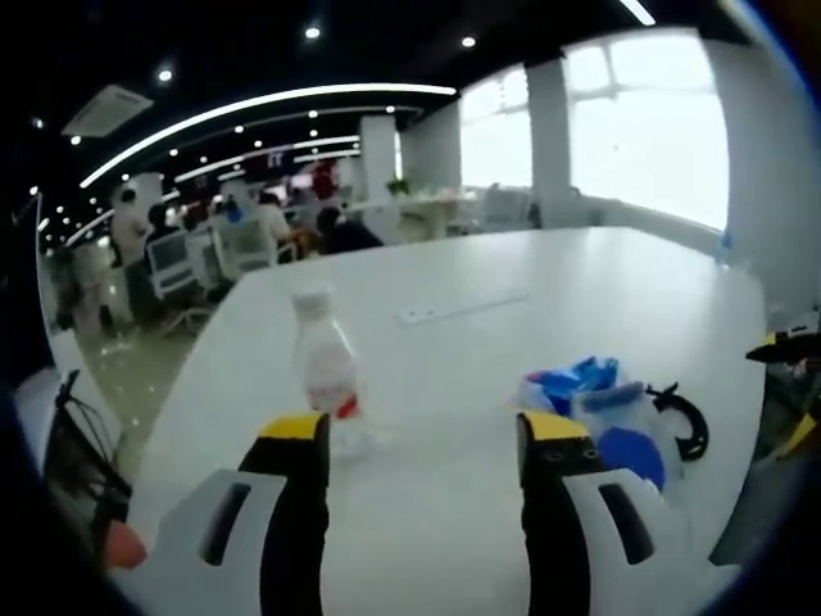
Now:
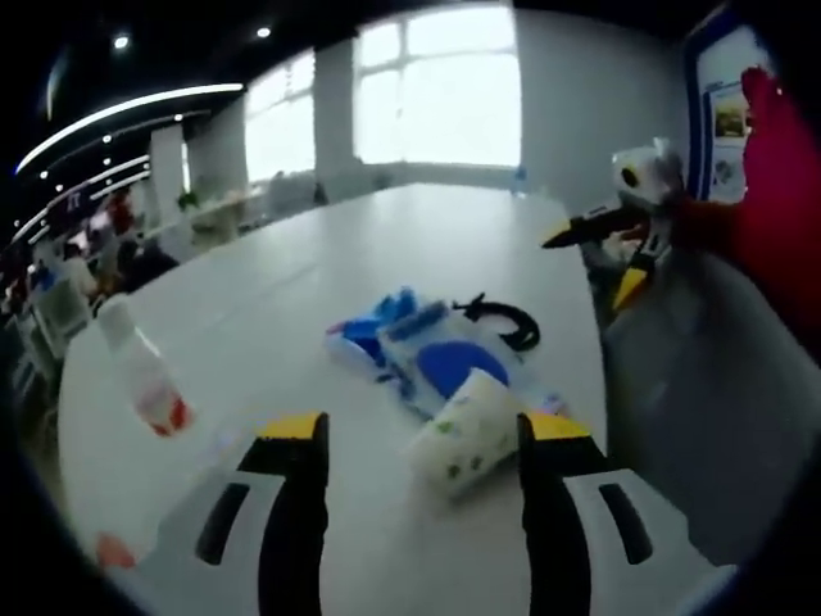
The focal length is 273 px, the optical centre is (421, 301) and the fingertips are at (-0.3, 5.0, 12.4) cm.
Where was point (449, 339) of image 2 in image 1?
[633, 427]
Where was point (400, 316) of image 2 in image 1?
[600, 387]
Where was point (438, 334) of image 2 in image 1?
[626, 417]
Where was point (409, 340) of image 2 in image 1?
[599, 415]
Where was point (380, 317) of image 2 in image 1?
[577, 377]
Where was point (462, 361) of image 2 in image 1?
[635, 455]
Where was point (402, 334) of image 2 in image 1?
[594, 405]
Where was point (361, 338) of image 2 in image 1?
[555, 395]
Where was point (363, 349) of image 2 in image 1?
[553, 407]
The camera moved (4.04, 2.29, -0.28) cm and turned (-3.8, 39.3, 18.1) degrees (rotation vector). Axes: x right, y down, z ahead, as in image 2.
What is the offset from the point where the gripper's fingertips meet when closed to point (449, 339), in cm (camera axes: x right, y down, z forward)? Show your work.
Match in image 1: (633, 427)
Lens distortion: too large to triangulate
Depth ≈ 31.9 cm
Right of the camera = (x - centre x) * depth / focal length = (449 - 421) * 31.9 / 273 = 3.3 cm
Down from the camera = (y - centre y) * depth / focal length = (339 - 301) * 31.9 / 273 = 4.4 cm
From the fingertips = (right, down, depth) - fingertips = (3.3, 4.4, 31.9) - (-0.3, 5.0, 12.4) = (3.6, -0.6, 19.5) cm
If I closed now, would that point be between the fingertips? no
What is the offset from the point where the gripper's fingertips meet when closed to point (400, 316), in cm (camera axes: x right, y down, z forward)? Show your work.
Match in image 1: (600, 387)
Lens distortion: too large to triangulate
Depth ≈ 34.4 cm
Right of the camera = (x - centre x) * depth / focal length = (400 - 421) * 34.4 / 273 = -2.6 cm
Down from the camera = (y - centre y) * depth / focal length = (316 - 301) * 34.4 / 273 = 1.9 cm
From the fingertips = (right, down, depth) - fingertips = (-2.6, 1.9, 34.4) - (-0.3, 5.0, 12.4) = (-2.3, -3.1, 22.0) cm
If I closed now, would that point be between the fingertips? no
